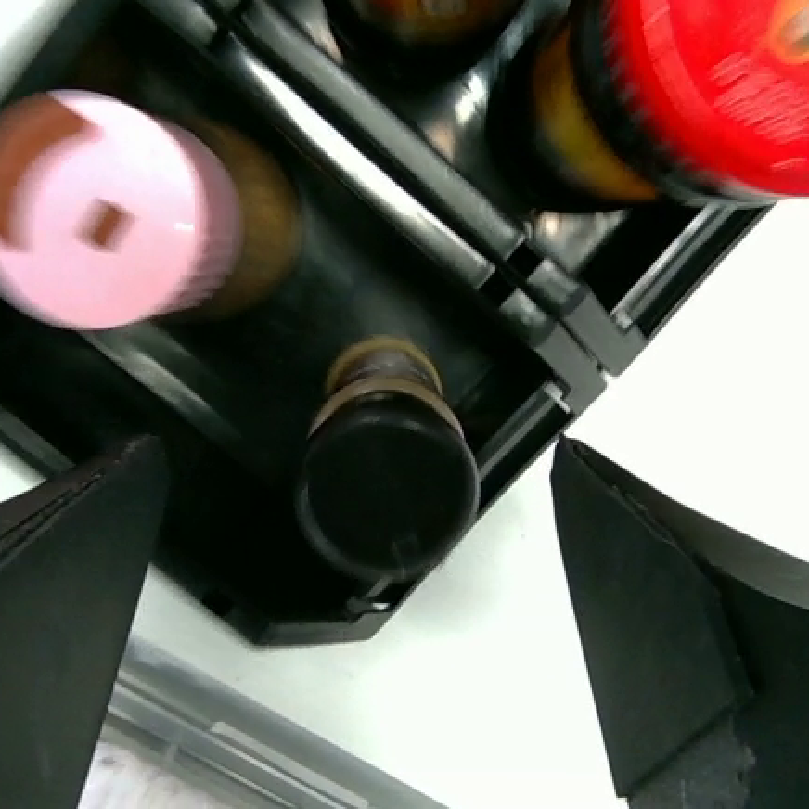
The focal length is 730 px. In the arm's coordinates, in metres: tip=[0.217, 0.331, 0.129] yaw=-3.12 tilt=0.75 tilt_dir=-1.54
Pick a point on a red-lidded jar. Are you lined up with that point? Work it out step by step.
Red-lidded jar: pixel (731, 58)
Going straight down, the gripper lands at: (358, 451)
Error right in the image ≈ 0.061 m
Error up in the image ≈ 0.072 m
Image right, in the arm's axes = (cos(yaw), sin(yaw)) = (cos(-3.12), sin(-3.12)) = (-1.000, -0.022)
Image up, in the arm's axes = (-sin(yaw), cos(yaw)) = (0.022, -1.000)
Move = error right × image right + error up × image up = 0.061 × (-1.000, -0.022) + 0.072 × (0.022, -1.000) = (-0.059, -0.073) m
New position = tip + move = (0.217, 0.331) + (-0.059, -0.073) = (0.158, 0.258) m
Length of the move = √((-0.059)² + (-0.073)²) = 0.094 m
Lined up (within 0.02 m)? 0.094 ≥ 0.02, so no
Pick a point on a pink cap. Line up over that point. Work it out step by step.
Pink cap: pixel (101, 214)
Going straight down, the gripper lands at: (358, 451)
Error right in the image ≈ -0.052 m
Error up in the image ≈ 0.048 m
Image right, in the arm's axes = (cos(yaw), sin(yaw)) = (cos(-3.12), sin(-3.12)) = (-1.000, -0.022)
Image up, in the arm's axes = (-sin(yaw), cos(yaw)) = (0.022, -1.000)
Move = error right × image right + error up × image up = -0.052 × (-1.000, -0.022) + 0.048 × (0.022, -1.000) = (0.053, -0.047) m
New position = tip + move = (0.217, 0.331) + (0.053, -0.047) = (0.270, 0.284) m
Length of the move = √(0.053² + (-0.047)²) = 0.071 m
Lined up before the move (within 0.02 m)? 0.071 ≥ 0.02, so no
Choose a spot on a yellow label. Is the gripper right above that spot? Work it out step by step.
Yellow label: pixel (563, 117)
Going straight down, the gripper lands at: (358, 451)
Error right in the image ≈ 0.047 m
Error up in the image ≈ 0.074 m
Image right, in the arm's axes = (cos(yaw), sin(yaw)) = (cos(-3.12), sin(-3.12)) = (-1.000, -0.022)
Image up, in the arm's axes = (-sin(yaw), cos(yaw)) = (0.022, -1.000)
Move = error right × image right + error up × image up = 0.047 × (-1.000, -0.022) + 0.074 × (0.022, -1.000) = (-0.045, -0.075) m
New position = tip + move = (0.217, 0.331) + (-0.045, -0.075) = (0.172, 0.256) m
Length of the move = √((-0.045)² + (-0.075)²) = 0.087 m
Lined up (within 0.02 m)? 0.087 ≥ 0.02, so no
